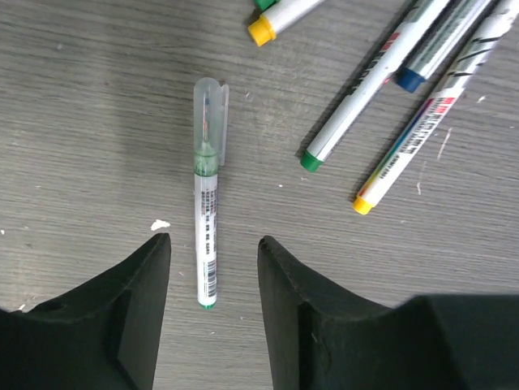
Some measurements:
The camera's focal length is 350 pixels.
1. find the forward offset of the pen near (496, 24) from the fingertips along the gripper's pointing direction
Roughly is fine.
6 centimetres.
2. Are my fingertips within 4 centimetres of the yellow cap near (262, 32)?
No.
3. Where's the pen near (496, 24) relative to the claw, left or right?
Right.
